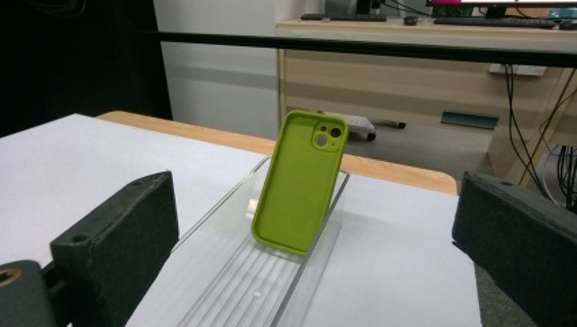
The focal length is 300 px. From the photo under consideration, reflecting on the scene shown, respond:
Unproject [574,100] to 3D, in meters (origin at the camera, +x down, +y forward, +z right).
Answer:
(-0.235, 1.099, 1.072)

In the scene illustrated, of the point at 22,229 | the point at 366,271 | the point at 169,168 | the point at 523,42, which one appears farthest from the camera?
the point at 523,42

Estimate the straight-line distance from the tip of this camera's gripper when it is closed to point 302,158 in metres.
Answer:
0.216

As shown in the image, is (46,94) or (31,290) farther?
(46,94)

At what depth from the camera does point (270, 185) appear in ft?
1.080

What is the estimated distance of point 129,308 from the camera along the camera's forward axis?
69 millimetres

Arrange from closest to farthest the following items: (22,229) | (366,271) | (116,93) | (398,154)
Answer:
1. (366,271)
2. (22,229)
3. (116,93)
4. (398,154)

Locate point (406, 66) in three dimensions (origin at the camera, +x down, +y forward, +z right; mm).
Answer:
(-422, 1284, 516)

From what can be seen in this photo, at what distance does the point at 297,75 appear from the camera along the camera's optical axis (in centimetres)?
151.8

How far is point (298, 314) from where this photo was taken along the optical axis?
8.74 inches

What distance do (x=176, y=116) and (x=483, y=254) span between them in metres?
2.059

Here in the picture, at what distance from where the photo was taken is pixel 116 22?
1383 mm

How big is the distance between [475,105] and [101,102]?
1.760 metres

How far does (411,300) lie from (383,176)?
243 mm

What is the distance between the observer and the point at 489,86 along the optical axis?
118.9cm

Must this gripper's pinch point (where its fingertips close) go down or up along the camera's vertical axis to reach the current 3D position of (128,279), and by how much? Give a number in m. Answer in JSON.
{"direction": "down", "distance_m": 0.021}

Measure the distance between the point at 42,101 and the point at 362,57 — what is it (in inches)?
55.73

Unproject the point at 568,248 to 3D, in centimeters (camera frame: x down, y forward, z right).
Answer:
(1.8, 6.0, 5.7)

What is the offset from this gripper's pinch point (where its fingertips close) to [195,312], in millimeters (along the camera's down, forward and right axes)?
(121, 139, -88)

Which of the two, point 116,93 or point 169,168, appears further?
point 116,93

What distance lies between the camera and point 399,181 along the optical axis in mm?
462

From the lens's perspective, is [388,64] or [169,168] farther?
[388,64]

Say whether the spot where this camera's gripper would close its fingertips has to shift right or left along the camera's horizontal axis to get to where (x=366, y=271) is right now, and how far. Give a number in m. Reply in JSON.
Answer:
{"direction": "right", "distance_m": 0.068}

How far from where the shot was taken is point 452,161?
1.739 metres

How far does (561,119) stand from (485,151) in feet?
2.378

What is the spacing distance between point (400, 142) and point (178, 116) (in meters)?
1.476

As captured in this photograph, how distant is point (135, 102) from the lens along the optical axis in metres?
1.610
